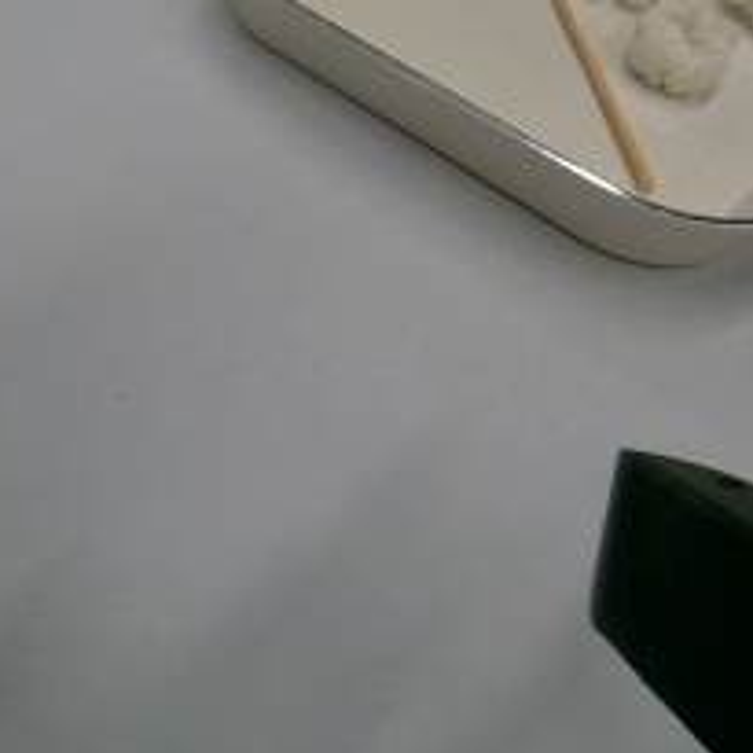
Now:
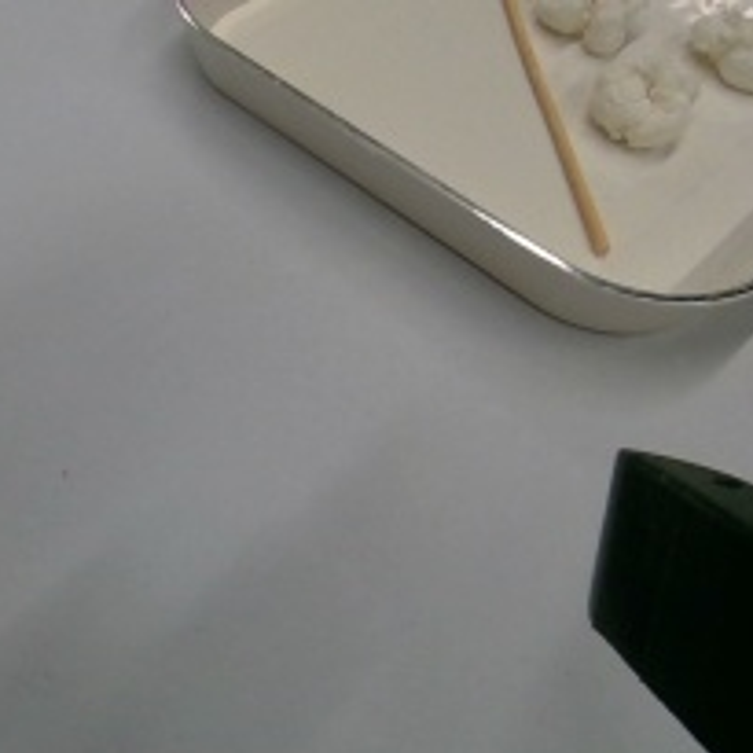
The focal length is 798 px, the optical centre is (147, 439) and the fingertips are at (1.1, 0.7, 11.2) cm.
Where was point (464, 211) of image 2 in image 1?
[515, 142]
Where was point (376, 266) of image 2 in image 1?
[423, 203]
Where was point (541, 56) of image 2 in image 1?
[576, 9]
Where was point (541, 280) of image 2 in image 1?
[591, 212]
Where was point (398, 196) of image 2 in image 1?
[445, 134]
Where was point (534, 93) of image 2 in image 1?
[571, 42]
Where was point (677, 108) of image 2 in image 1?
[718, 51]
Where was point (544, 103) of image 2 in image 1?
[582, 52]
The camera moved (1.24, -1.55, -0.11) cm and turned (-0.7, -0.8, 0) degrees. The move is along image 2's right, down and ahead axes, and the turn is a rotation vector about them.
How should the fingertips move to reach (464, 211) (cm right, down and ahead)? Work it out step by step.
Same point in image 1: (515, 142)
Lens distortion: small
Corrected for the turn = (515, 142) rotated by (0.7, 0.8, 0) degrees = (530, 129)
Parallax in y = 129 − 211 = -82 px
Pixels from centre = 129 − 439 = -310 px
Depth = (focal length × move down − pixels from centre × move ahead) ÷ parallax = (798 × (-1.55) − (-310) × (-0.11)) ÷ (-82) = (-1236.9 − 34.1) ÷ (-82) = -1271 ÷ (-82) = 15.5 cm
Right of the camera = (x − centre x) × depth ÷ focal length = (464 − 147) × 15.5 ÷ 798 = 6.2 cm
Down from the camera = (y − centre y) × depth ÷ focal length = (211 − 439) × 15.5 ÷ 798 = -4.4 cm
Offset = (right, down, depth) − fingertips = (6.2, -4.4, 15.5) − (1.1, 0.7, 11.2) = (5.1, -5.1, 4.3) cm
Would the fingertips close on that exact spot? no
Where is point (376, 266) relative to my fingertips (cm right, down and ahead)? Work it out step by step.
Same point in image 1: (423, 203)
Lens distortion: small
Corrected for the turn = (423, 203) rotated by (0.7, 0.8, 0) degrees = (437, 191)
Parallax in y = 191 − 266 = -75 px
Pixels from centre = 191 − 439 = -248 px
Depth = (focal length × move down − pixels from centre × move ahead) ÷ parallax = (798 × (-1.55) − (-248) × (-0.11)) ÷ (-75) = (-1236.9 − 27.28) ÷ (-75) = -1264.18 ÷ (-75) = 16.9 cm
Right of the camera = (x − centre x) × depth ÷ focal length = (376 − 147) × 16.9 ÷ 798 = 4.8 cm
Down from the camera = (y − centre y) × depth ÷ focal length = (266 − 439) × 16.9 ÷ 798 = -3.7 cm
Offset = (right, down, depth) − fingertips = (4.8, -3.7, 16.9) − (1.1, 0.7, 11.2) = (3.7, -4.4, 5.7) cm
Would the fingertips close on that exact spot? no
